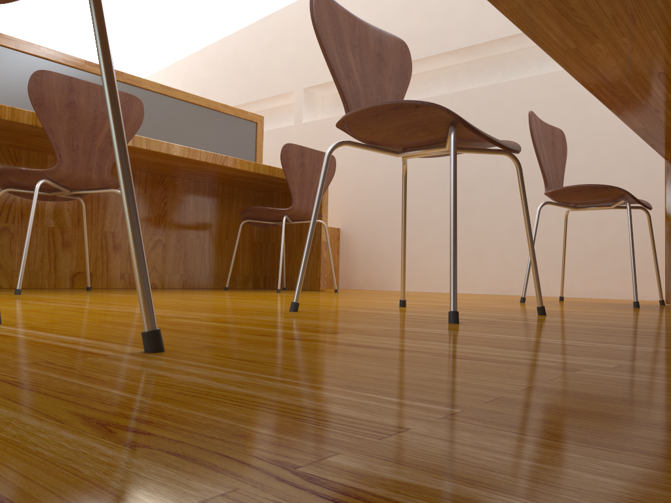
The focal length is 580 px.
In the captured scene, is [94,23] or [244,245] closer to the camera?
[94,23]

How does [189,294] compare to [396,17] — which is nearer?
[189,294]

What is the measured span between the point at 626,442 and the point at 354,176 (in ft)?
12.3

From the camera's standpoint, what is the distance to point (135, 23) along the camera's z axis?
6028mm

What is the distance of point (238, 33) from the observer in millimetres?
4787

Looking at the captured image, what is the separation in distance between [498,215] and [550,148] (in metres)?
1.08

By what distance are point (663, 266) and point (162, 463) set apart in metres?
3.00

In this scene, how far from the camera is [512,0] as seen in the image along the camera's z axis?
101 cm

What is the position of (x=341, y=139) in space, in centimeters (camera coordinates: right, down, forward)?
(4, -78, 403)

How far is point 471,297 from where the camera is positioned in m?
2.53

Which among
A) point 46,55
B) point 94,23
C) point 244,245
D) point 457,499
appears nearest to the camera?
point 457,499

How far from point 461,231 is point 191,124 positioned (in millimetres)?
1640

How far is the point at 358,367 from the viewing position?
45cm

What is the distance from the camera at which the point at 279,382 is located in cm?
38

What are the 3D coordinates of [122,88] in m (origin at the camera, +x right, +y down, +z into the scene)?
(-1.01, -0.77, 2.75)

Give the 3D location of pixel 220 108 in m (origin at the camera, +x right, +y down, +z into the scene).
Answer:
(-0.63, -0.79, 3.20)

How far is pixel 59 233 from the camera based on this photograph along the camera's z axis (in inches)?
97.0

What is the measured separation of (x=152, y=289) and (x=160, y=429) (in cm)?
257

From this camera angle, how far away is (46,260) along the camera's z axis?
242 cm

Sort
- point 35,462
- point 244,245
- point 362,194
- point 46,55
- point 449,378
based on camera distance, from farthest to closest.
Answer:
point 362,194 > point 244,245 > point 46,55 > point 449,378 > point 35,462

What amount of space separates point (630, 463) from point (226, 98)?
194 inches

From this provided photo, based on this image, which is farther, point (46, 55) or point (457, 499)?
point (46, 55)

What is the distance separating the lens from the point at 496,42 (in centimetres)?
340
